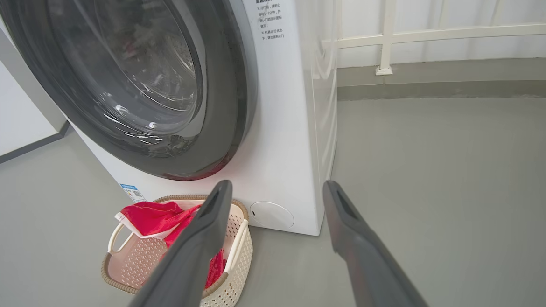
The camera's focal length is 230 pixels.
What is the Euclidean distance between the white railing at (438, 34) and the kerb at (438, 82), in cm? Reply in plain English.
From the white railing at (438, 34) to the kerb at (438, 82) it is 18.7 cm.
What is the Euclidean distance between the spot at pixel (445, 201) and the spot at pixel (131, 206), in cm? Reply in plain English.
From the spot at pixel (445, 201) to the spot at pixel (131, 206) it is 72.5 cm.
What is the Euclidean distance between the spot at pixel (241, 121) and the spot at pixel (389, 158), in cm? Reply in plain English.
From the spot at pixel (241, 121) to the spot at pixel (389, 158) it is 55.4 cm.
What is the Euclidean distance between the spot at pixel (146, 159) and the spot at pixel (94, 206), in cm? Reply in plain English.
From the spot at pixel (146, 159) to the spot at pixel (94, 206) it is 51.7 cm.
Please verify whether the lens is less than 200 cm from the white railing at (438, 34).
yep
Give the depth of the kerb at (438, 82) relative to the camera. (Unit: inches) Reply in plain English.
The z-distance from the camera to the kerb at (438, 82) is 34.8 in.
